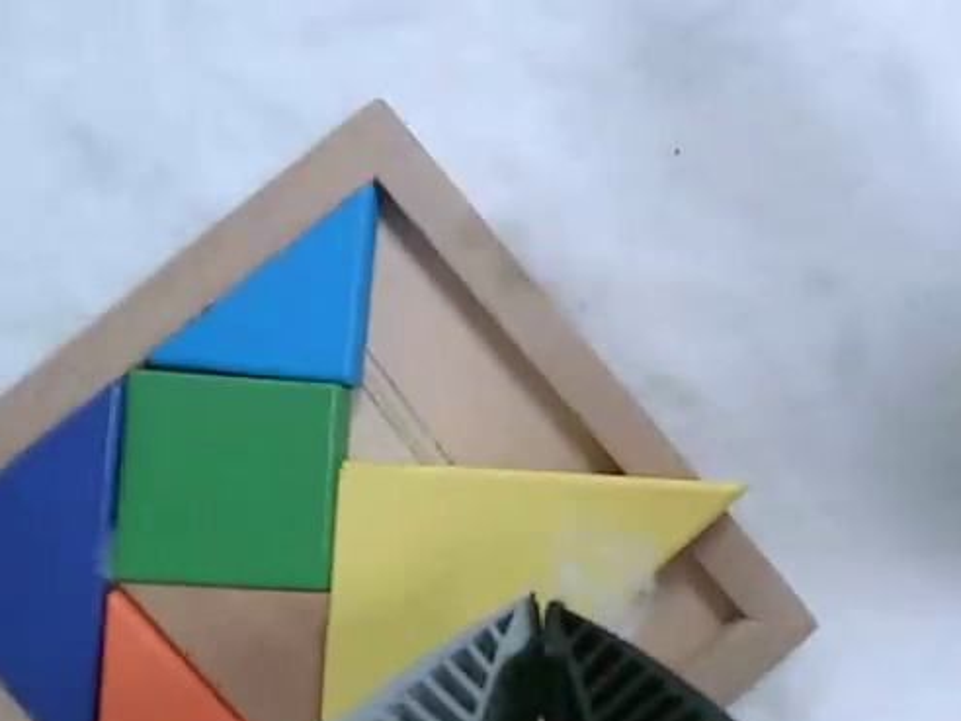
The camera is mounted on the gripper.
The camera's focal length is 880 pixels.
Query: Suppose this picture is shown in an ordinary, unmirrored preview. Does the yellow triangle @ <442, 546> appear on the left or right side of the green square?
Options: right | left
Result: right
Query: Which vertical edge of the picture, left or right, is nearest to the green square?
Options: right | left
Result: left
Query: Mirror the photo across its vertical centre line. From the yellow triangle @ <442, 546>, which way is the blue triangle @ <293, 321> now, right or left?
Options: left | right
Result: right
